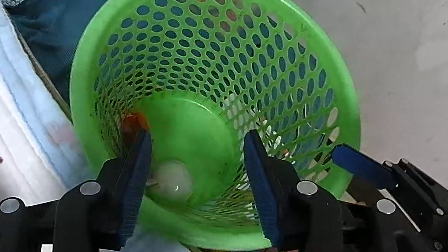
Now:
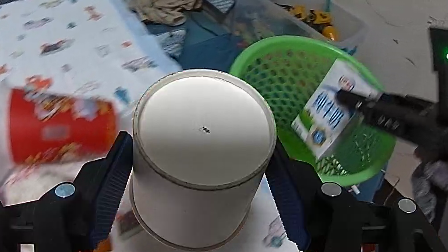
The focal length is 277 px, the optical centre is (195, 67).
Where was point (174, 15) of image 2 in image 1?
out of view
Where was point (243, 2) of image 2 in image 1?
out of view
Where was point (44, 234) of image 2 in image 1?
on the gripper
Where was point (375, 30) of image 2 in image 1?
out of view
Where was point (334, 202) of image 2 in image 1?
on the gripper
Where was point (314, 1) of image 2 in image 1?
out of view
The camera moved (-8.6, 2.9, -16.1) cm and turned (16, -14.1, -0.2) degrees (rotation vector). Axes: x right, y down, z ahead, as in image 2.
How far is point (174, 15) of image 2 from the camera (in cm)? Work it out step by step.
Same point in image 1: out of view, so can't triangulate
Depth ≈ 107.7 cm
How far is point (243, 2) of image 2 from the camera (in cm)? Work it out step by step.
Same point in image 1: out of view, so can't triangulate
Depth ≈ 92.8 cm
